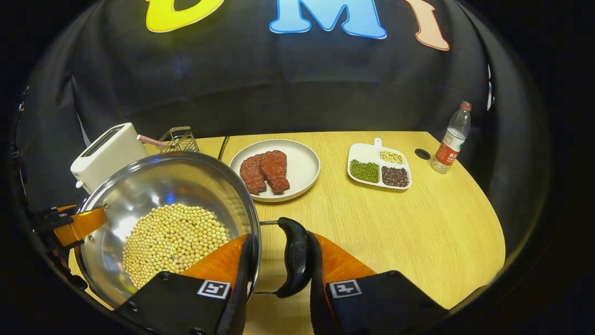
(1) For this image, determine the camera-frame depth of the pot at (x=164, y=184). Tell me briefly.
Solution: I'd estimate 20.1 centimetres.
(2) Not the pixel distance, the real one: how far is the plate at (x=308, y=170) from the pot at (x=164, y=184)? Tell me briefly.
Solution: 30.1 centimetres
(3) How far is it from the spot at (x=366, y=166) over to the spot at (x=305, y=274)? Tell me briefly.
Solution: Close to 37.1 centimetres.
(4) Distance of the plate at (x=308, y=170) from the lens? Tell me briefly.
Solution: Roughly 41.7 centimetres.
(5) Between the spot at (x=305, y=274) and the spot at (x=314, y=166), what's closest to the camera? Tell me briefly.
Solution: The nearer one is the spot at (x=305, y=274).
